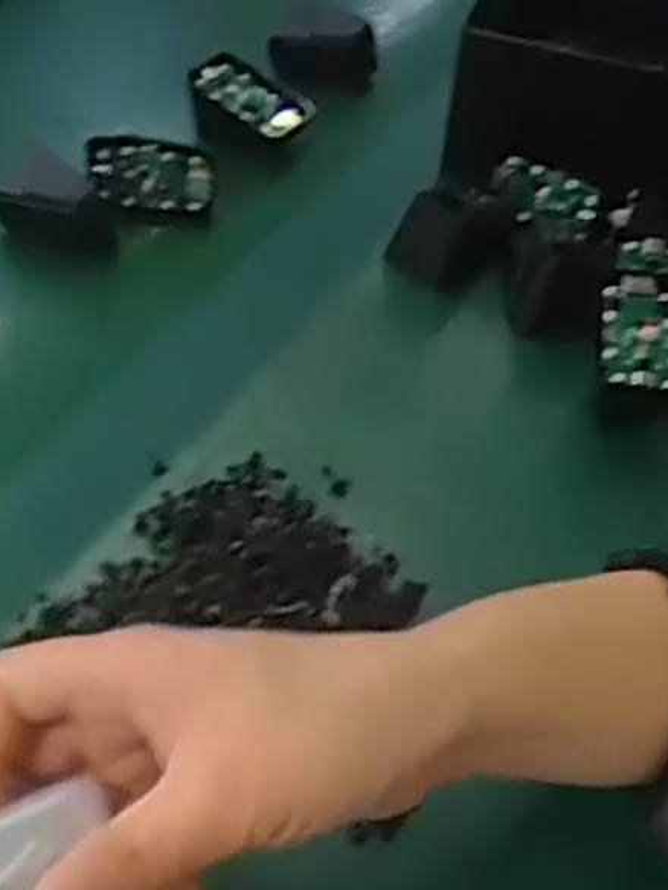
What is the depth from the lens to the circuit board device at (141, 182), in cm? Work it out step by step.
Edge pixels: (87, 169), (214, 183)
Actual span across the view ≈ 6.9 cm
Apparent span = √((214 - 87)² + (183 - 169)²) = 128 px
Focal length ≈ 1070 px
Distance from the camera = focal length × actual span / apparent span = 1070 × 6.9 / 128 = 57.7 cm
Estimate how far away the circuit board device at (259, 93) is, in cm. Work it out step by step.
Edge pixels: (191, 68), (303, 129)
Actual span across the view ≈ 7.5 cm
Apparent span = √((303 - 191)² + (129 - 68)²) = 128 px
Distance from the camera = focal length × actual span / apparent span = 1070 × 7.5 / 128 = 62.7 cm
